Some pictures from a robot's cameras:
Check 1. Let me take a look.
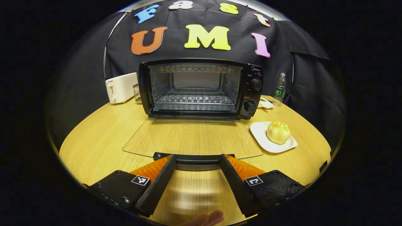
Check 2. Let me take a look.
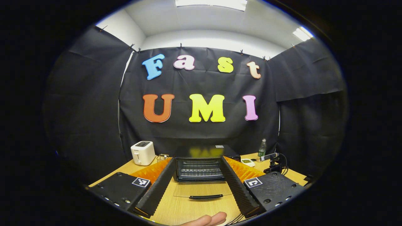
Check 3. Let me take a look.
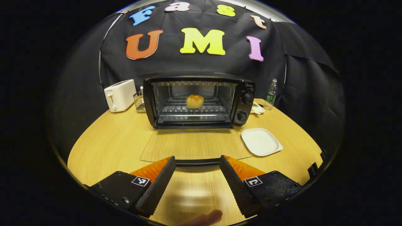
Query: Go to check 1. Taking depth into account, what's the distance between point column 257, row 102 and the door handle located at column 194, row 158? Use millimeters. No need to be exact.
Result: 228 mm.
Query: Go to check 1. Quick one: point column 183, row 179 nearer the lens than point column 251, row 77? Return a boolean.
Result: True
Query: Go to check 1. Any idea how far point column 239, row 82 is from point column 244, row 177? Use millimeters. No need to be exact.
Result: 233 mm.
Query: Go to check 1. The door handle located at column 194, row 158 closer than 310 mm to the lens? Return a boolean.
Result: True
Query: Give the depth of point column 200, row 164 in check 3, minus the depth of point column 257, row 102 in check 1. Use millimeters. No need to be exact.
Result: -47 mm.
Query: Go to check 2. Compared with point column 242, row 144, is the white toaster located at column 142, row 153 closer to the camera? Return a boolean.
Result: True
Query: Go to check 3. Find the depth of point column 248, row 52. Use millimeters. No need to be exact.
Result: 557 mm.
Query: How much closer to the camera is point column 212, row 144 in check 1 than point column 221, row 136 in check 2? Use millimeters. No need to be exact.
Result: 629 mm.
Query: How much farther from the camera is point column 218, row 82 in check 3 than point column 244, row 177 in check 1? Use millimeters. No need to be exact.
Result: 173 mm.
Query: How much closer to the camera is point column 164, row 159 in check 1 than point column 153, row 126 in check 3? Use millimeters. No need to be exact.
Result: 183 mm.
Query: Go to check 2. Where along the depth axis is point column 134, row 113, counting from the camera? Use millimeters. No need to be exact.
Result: 781 mm.
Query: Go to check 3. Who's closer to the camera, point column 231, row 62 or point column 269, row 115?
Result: Point column 269, row 115.
